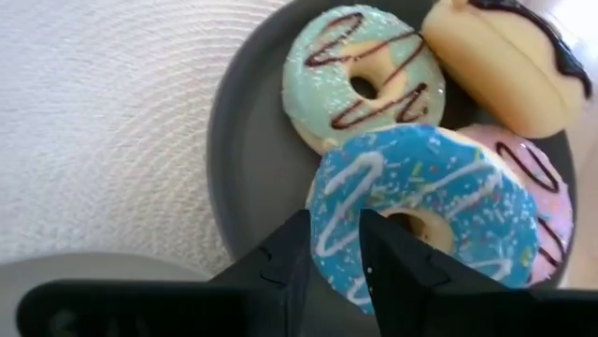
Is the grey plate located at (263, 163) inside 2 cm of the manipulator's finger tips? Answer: No
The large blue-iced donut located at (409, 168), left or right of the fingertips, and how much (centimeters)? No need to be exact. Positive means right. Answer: 3
